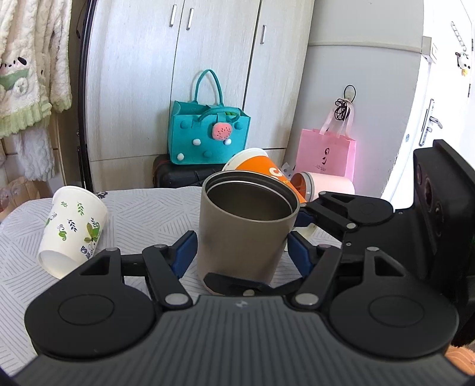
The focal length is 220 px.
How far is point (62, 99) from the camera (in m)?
0.53
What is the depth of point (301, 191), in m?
0.34
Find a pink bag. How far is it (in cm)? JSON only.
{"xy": [326, 154], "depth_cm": 93.9}
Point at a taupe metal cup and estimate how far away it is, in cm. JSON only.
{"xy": [243, 228], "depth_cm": 13.7}
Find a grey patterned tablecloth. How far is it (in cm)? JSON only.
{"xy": [142, 208], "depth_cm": 28.0}
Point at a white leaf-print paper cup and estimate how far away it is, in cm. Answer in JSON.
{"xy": [74, 226], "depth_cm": 15.6}
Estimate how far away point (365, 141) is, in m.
0.82
